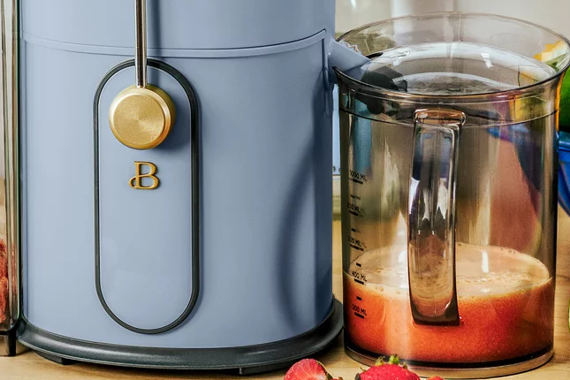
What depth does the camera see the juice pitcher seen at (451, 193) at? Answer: It's 5.1 ft away.
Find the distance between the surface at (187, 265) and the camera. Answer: It's about 5.0 ft away.
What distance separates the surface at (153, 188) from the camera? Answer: About 5.0 ft from the camera.
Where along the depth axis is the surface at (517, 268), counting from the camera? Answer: Approximately 5.2 ft.
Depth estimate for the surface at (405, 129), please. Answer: Depth: 5.1 ft.
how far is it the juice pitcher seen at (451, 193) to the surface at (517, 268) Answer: Around 0.2 ft, point to point.
